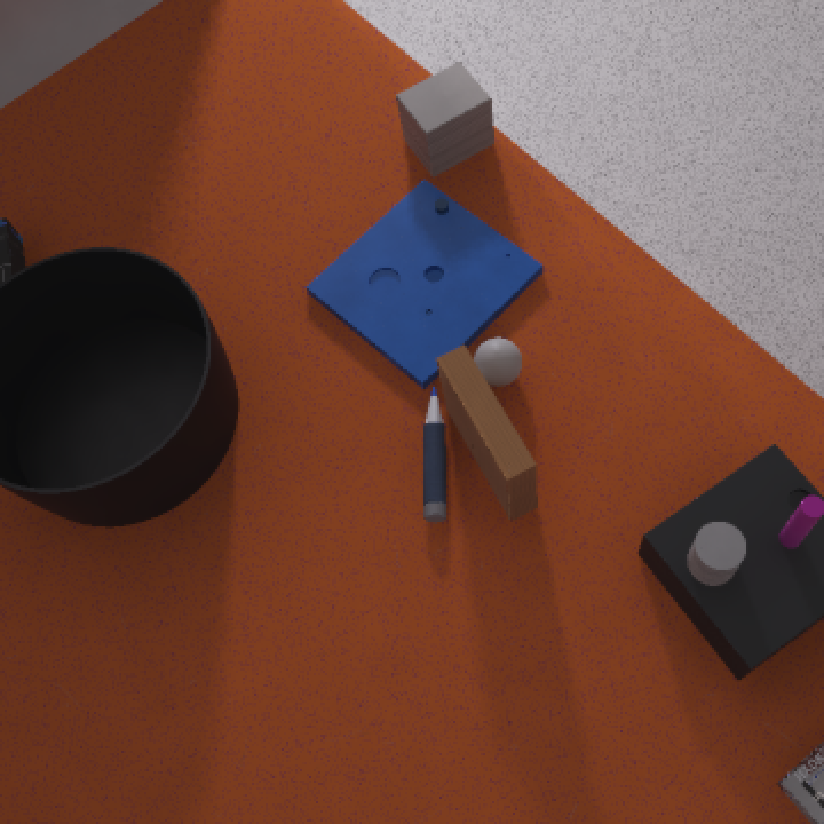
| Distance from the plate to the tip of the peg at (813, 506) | 6.9 cm |
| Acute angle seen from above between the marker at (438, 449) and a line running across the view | 90 degrees |
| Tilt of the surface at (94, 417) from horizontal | 0 degrees |
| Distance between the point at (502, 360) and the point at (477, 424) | 9.9 cm |
